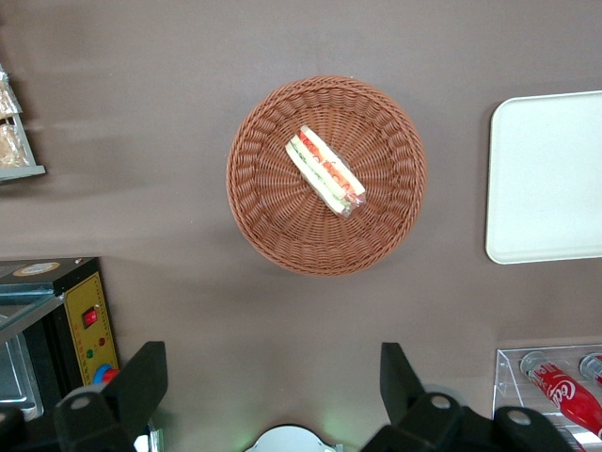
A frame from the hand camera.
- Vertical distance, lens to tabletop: 59.4 cm
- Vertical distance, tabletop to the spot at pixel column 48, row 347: 14.0 cm
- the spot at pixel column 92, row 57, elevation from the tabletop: 0.0 cm
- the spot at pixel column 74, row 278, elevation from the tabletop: 7.5 cm
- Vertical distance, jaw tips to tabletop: 44.9 cm
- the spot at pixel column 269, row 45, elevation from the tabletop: 0.0 cm
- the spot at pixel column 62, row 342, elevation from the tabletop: 12.5 cm
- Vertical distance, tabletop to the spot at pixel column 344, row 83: 5.9 cm
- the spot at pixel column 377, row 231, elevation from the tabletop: 2.3 cm
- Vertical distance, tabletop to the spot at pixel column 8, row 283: 11.1 cm
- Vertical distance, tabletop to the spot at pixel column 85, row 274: 4.5 cm
